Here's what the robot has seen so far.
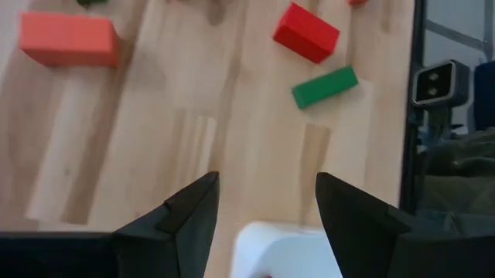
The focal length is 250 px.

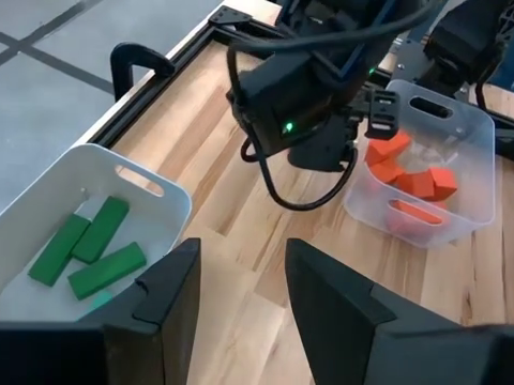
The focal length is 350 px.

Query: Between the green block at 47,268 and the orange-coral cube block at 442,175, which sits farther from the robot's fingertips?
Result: The orange-coral cube block.
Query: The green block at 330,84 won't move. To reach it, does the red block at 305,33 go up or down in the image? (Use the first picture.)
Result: Down.
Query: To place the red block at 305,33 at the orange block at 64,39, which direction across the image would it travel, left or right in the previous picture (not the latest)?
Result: Left.
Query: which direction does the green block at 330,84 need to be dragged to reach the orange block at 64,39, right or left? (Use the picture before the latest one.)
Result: Left.
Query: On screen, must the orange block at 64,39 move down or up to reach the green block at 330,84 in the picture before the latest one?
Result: Down.
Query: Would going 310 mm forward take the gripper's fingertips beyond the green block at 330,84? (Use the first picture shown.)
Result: Yes.
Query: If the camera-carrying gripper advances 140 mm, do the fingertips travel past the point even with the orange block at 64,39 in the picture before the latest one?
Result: Yes.
